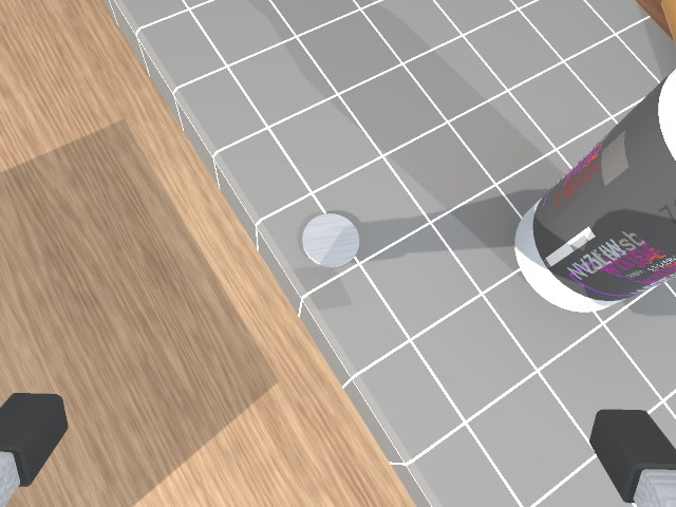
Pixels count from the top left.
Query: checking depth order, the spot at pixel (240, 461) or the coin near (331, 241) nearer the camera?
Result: The coin near (331, 241).
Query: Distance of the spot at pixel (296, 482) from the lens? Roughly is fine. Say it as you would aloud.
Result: Nine hundred ninety millimetres.
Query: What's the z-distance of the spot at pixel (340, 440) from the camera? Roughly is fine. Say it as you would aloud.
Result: One thousand twenty-two millimetres.
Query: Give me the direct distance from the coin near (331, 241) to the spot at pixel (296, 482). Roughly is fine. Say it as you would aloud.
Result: Nine hundred four millimetres.
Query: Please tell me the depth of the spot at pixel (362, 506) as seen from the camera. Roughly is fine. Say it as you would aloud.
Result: Nine hundred eighty-eight millimetres.
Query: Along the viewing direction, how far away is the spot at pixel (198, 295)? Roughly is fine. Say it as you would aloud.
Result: One thousand eighty-six millimetres.
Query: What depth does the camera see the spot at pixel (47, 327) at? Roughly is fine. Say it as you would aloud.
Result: One thousand thirty-four millimetres.
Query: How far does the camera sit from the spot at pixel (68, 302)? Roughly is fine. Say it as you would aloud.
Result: One thousand fifty-four millimetres.
